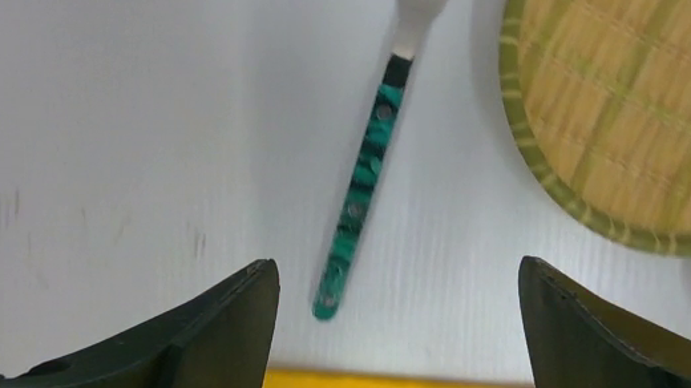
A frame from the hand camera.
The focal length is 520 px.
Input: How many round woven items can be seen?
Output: There is one round woven item.
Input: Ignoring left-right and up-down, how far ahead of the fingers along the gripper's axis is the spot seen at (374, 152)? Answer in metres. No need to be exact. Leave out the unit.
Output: 0.09
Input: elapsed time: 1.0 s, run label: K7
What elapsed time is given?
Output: The elapsed time is 1.0 s.
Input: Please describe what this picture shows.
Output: A utensil with a green and black patterned handle lies on a white surface, with its metal end cut off by the top of the photo. Part of a round, tan woven item with a green rim is at the upper right. Two black gripper fingers reach in from the bottom corners, and a yellow strip runs along the bottom edge.
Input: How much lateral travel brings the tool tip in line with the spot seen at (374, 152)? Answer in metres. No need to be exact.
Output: 0.01 left
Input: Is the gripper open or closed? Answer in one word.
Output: Open
